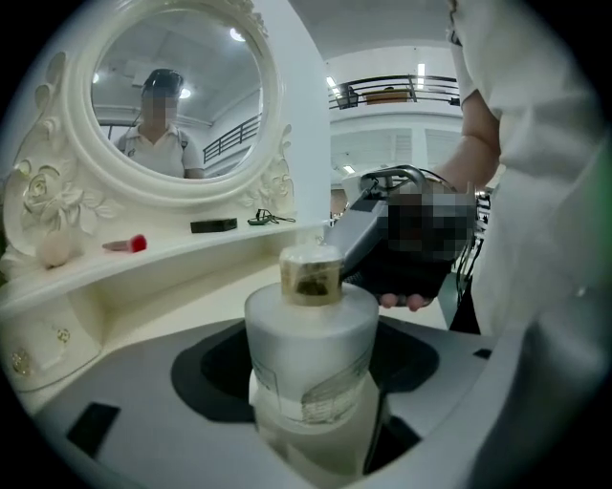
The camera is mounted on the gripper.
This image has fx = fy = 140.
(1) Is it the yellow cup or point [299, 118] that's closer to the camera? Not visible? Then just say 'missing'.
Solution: missing
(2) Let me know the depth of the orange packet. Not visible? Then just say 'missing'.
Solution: missing
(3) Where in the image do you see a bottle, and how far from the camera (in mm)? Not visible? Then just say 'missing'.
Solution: [311, 353], 58 millimetres
